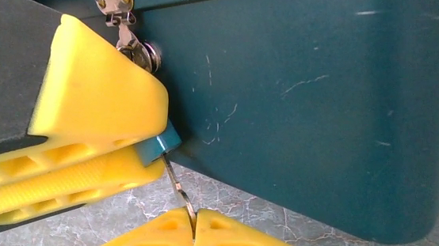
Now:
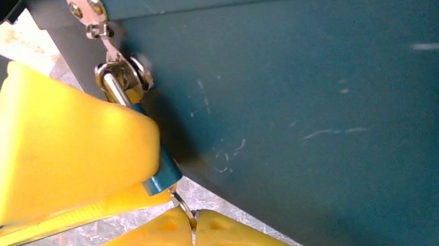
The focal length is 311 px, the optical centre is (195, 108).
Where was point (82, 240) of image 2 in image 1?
out of view
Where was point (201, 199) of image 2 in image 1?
[159, 186]
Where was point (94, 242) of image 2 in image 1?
out of view
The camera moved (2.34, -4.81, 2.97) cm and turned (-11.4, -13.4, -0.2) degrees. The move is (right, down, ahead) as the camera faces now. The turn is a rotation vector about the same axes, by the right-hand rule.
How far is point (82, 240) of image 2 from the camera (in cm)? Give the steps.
In image 1: out of view, so can't triangulate
Estimated depth ≈ 28.7 cm
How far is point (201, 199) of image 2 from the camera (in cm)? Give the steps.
In image 1: (159, 186)
Lens distortion: small
With the camera's turn undone = (159, 186) rotated by (11.4, 13.4, 0.2) degrees = (232, 122)
Parallax in y = 122 - 199 = -77 px
Pixels from centre = 122 - 108 = 14 px
Depth = (focal length * move down - pixels from centre * move ahead) / parallax = (311 * (-4.81) - 14 * 2.97) / (-77) = (-1495.91 - 41.58) / (-77) = -1537.49 / (-77) = 20.0 cm
